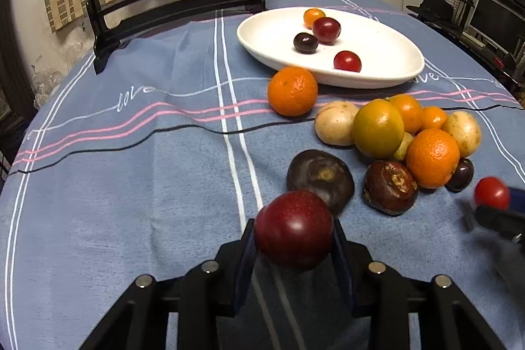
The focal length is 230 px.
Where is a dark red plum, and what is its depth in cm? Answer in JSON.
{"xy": [294, 228], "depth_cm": 9.3}
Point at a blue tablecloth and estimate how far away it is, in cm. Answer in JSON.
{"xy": [126, 191], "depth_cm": 14.5}
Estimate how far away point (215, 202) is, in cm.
14.7
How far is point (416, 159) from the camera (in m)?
0.145
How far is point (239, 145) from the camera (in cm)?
18.0
